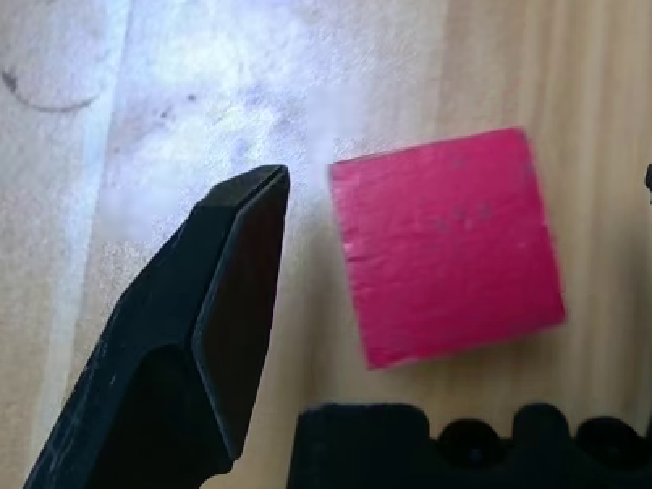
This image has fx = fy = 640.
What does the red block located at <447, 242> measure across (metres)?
0.038m

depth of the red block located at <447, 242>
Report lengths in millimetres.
116mm

